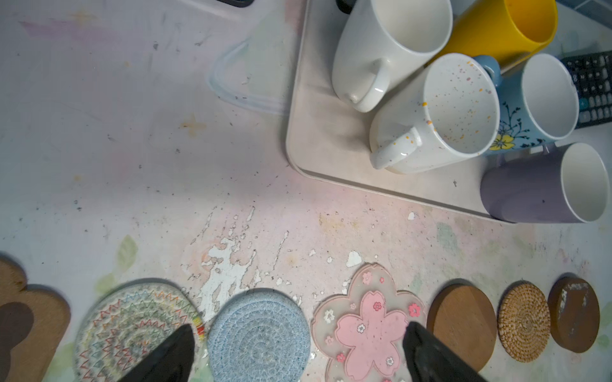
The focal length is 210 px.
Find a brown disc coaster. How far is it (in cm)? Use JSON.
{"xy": [523, 319], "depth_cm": 32.7}
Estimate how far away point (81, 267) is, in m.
0.196
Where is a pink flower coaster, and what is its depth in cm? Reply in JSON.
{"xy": [360, 322], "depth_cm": 26.2}
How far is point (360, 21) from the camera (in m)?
0.178
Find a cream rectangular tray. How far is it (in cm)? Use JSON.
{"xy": [328, 130], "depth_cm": 26.5}
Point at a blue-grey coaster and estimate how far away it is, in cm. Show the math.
Position in the image: (260, 333)
Edges: (208, 335), (309, 335)
Size in pixels = 309 − 208 = 101 px
Actual size ≈ 10.6 cm
Depth = focal length × actual size ÷ size in pixels = 210 × 10.6 ÷ 101 = 22.0 cm
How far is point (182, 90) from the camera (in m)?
0.228
